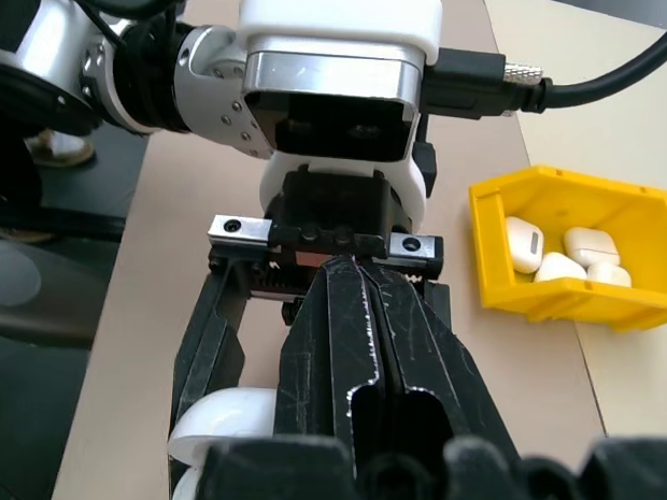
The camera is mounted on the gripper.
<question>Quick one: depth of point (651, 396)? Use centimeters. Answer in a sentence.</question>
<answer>That's 34.6 centimeters.</answer>
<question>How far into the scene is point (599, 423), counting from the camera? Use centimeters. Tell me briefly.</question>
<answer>Depth: 32.5 centimeters.</answer>
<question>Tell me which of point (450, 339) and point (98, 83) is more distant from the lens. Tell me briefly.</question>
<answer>Point (98, 83).</answer>
